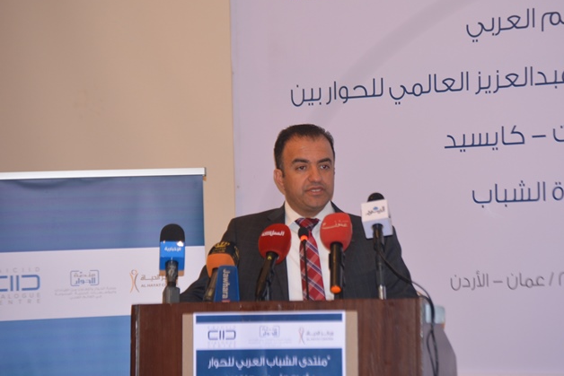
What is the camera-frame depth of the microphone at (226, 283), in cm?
657.0
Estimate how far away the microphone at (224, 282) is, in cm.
662.0
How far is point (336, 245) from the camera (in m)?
6.557
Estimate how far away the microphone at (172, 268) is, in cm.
660.0
